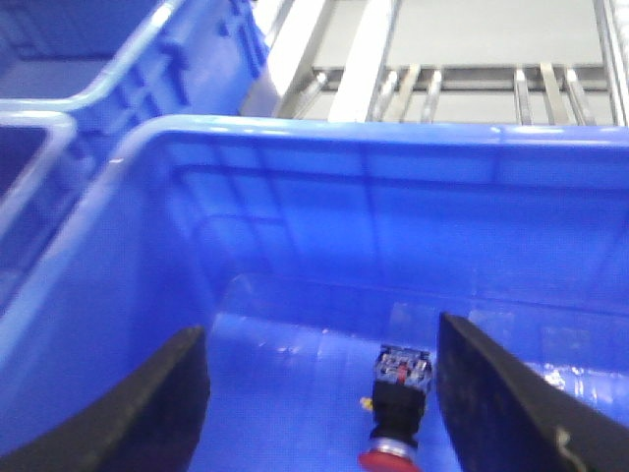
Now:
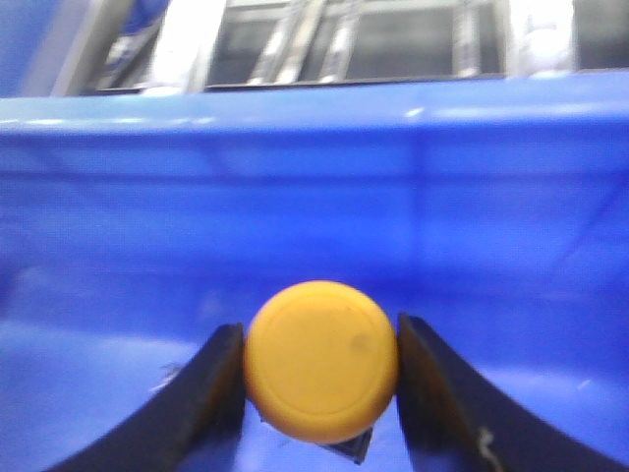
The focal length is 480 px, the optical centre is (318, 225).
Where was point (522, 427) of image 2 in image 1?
on the gripper
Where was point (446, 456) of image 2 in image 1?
on the gripper
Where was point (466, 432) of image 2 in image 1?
on the gripper
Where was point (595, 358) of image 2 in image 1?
out of view
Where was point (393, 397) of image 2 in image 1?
on the gripper
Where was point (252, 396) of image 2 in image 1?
on the gripper
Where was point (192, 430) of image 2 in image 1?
on the gripper
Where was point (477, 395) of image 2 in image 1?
on the gripper
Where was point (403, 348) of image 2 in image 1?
on the gripper
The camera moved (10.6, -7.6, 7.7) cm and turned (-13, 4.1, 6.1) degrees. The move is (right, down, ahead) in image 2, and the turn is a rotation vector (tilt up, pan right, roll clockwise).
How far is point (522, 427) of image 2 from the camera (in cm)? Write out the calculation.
Match in image 1: it moves with the camera, so can't triangulate
Depth by eye ≈ 7.0 cm
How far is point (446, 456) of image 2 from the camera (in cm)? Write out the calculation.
Match in image 1: it moves with the camera, so can't triangulate
Depth by eye ≈ 6.3 cm
